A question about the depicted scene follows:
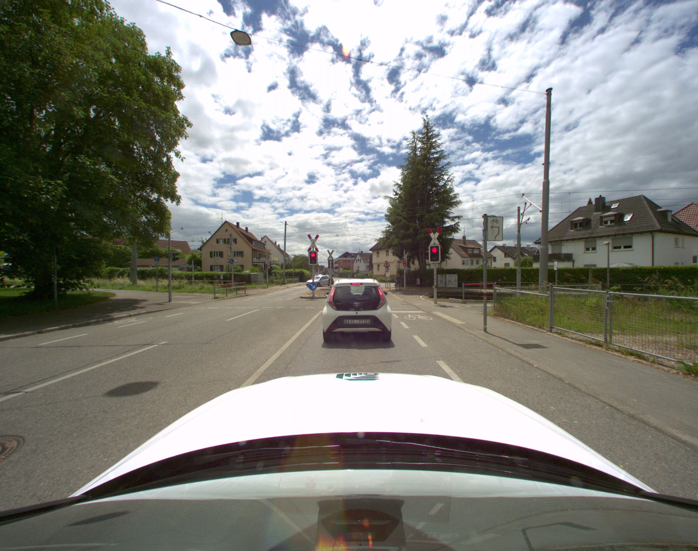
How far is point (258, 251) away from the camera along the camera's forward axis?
59082mm

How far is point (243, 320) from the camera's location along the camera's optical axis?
9.10 m

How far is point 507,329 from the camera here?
7111 millimetres

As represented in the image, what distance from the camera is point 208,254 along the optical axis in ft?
179

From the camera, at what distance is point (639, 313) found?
773 centimetres

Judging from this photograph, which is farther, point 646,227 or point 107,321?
point 646,227

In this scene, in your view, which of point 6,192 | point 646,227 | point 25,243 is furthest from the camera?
point 646,227

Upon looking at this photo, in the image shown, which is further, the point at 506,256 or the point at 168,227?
the point at 506,256

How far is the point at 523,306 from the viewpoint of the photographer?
7980 millimetres

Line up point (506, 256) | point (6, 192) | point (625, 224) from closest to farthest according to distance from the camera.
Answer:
point (6, 192) < point (625, 224) < point (506, 256)

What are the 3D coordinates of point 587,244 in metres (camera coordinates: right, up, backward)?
(28.99, 3.55, -32.36)

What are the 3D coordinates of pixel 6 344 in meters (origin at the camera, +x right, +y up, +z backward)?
(-8.53, -1.70, -6.40)

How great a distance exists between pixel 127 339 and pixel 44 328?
368cm

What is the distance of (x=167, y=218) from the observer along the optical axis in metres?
16.2

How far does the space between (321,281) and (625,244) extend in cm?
3547

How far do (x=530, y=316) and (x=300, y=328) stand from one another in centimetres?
669

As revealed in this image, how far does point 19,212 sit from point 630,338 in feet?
54.6

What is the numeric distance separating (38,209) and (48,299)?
24.6 ft

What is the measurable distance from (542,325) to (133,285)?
1260 inches

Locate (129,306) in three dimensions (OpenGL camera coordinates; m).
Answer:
(-10.99, -1.56, -12.78)

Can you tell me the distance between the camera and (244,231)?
64.8 meters

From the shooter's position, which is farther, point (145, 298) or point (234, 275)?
point (234, 275)

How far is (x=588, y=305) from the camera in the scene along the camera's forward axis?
27.0ft
